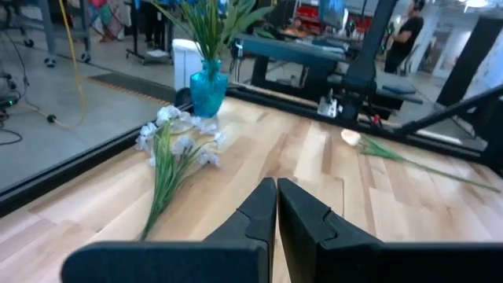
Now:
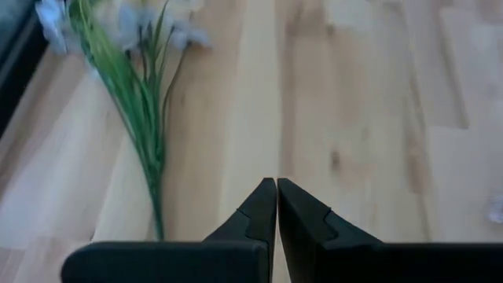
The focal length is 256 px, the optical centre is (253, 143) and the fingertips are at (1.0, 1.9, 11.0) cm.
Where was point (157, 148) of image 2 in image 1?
[166, 197]
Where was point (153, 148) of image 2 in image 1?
[163, 196]
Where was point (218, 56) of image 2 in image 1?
[222, 173]
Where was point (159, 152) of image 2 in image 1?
[166, 199]
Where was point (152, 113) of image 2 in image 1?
[171, 182]
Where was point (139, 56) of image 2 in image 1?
[178, 159]
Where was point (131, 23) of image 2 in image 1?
[181, 145]
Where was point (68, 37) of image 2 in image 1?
[147, 143]
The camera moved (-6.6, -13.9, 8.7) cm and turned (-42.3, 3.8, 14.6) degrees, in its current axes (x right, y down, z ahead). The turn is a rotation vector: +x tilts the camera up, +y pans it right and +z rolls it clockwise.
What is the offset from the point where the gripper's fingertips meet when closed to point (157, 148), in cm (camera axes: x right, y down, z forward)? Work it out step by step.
In image 1: (166, 197)
Lens distortion: small
With the camera's turn undone = (166, 197) rotated by (42.3, -3.8, -14.6) degrees = (128, 22)
Shift in y = 22 − 148 = -126 px
Pixels from centre = 22 − 143 = -121 px
Depth = (focal length × move down − pixels from centre × move ahead) ÷ shift = (256 × (-13.9) − (-121) × 8.7) ÷ (-126) = (-3558.4 − (-1052.7)) ÷ (-126) = -2505.7 ÷ (-126) = 19.9 cm
Right of the camera = (x − centre x) × depth ÷ focal length = (157 − 253) × 19.9 ÷ 256 = -7.5 cm
Down from the camera = (y − centre y) × depth ÷ focal length = (148 − 143) × 19.9 ÷ 256 = 0.4 cm
Offset = (right, down, depth) − fingertips = (-7.5, 0.4, 19.9) − (1.0, 1.9, 11.0) = (-8.5, -1.5, 8.9) cm
Between the fingers? no
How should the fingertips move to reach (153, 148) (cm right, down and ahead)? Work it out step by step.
In image 1: (163, 196)
Lens distortion: small
With the camera's turn undone = (163, 196) rotated by (42.3, -3.8, -14.6) degrees = (124, 22)
Shift in y = 22 − 148 = -126 px
Pixels from centre = 22 − 143 = -121 px
Depth = (focal length × move down − pixels from centre × move ahead) ÷ shift = (256 × (-13.9) − (-121) × 8.7) ÷ (-126) = (-3558.4 − (-1052.7)) ÷ (-126) = -2505.7 ÷ (-126) = 19.9 cm
Right of the camera = (x − centre x) × depth ÷ focal length = (153 − 253) × 19.9 ÷ 256 = -7.8 cm
Down from the camera = (y − centre y) × depth ÷ focal length = (148 − 143) × 19.9 ÷ 256 = 0.4 cm
Offset = (right, down, depth) − fingertips = (-7.8, 0.4, 19.9) − (1.0, 1.9, 11.0) = (-8.8, -1.5, 8.9) cm
Between the fingers? no
